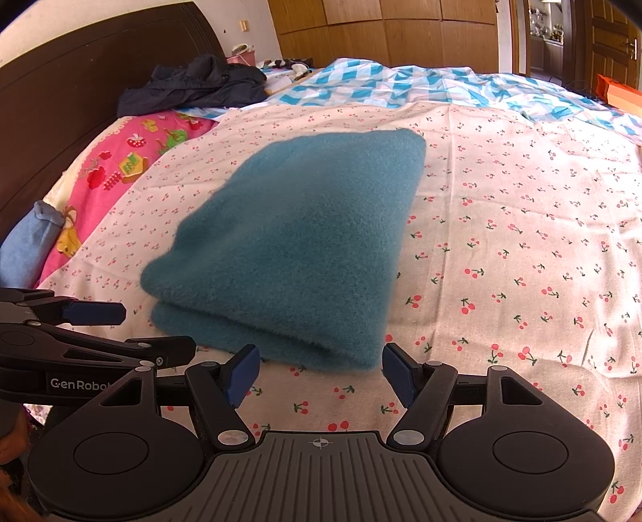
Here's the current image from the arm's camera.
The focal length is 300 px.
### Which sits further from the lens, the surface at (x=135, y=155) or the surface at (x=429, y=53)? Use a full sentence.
Of the pair the surface at (x=429, y=53) and the surface at (x=135, y=155), the one farther out is the surface at (x=429, y=53).

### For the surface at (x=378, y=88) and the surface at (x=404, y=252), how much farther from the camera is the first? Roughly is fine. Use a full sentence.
The front-to-back separation from the surface at (x=404, y=252) back to the surface at (x=378, y=88) is 438 mm.

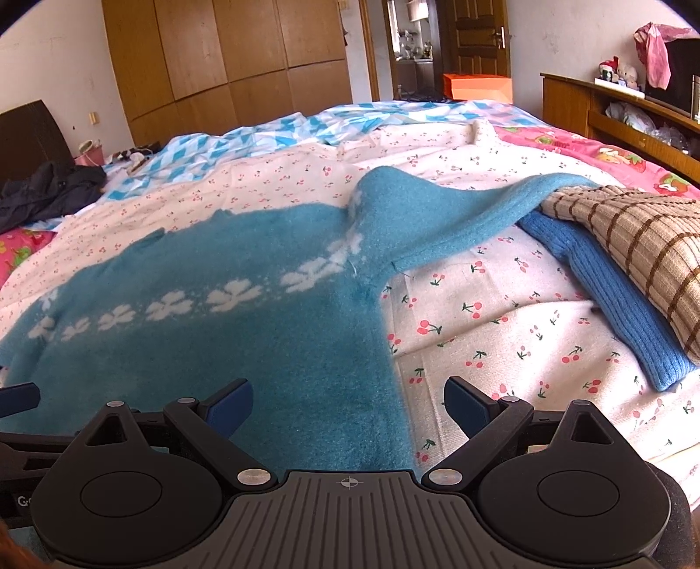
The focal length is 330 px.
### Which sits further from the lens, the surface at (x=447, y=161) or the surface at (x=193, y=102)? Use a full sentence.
Of the pair the surface at (x=193, y=102) and the surface at (x=447, y=161), the one farther out is the surface at (x=193, y=102).

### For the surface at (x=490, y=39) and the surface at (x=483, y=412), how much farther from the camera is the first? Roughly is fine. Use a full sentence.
The front-to-back separation from the surface at (x=483, y=412) back to the surface at (x=490, y=39) is 1645 mm.

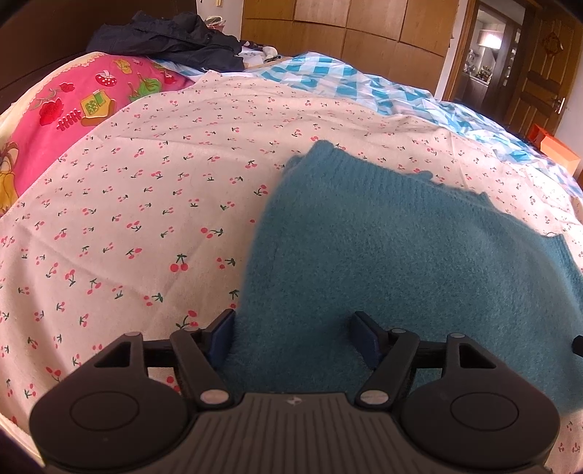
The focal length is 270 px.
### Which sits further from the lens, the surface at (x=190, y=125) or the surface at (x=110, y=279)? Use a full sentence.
Of the pair the surface at (x=110, y=279) and the surface at (x=190, y=125), the one farther out is the surface at (x=190, y=125).

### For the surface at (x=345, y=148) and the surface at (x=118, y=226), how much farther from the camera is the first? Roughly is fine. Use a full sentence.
The front-to-back separation from the surface at (x=118, y=226) back to the surface at (x=345, y=148) is 151 mm.

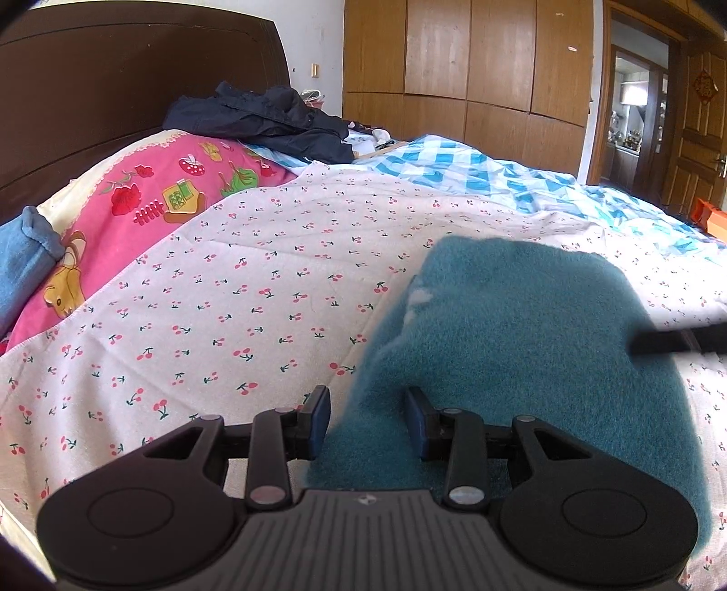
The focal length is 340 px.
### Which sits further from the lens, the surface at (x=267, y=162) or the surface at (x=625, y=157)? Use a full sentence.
Of the pair the surface at (x=625, y=157) and the surface at (x=267, y=162), the one farther out is the surface at (x=625, y=157).

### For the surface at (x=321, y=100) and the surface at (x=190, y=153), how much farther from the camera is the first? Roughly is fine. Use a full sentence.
The front-to-back separation from the surface at (x=190, y=153) back to the surface at (x=321, y=100) is 899 mm.

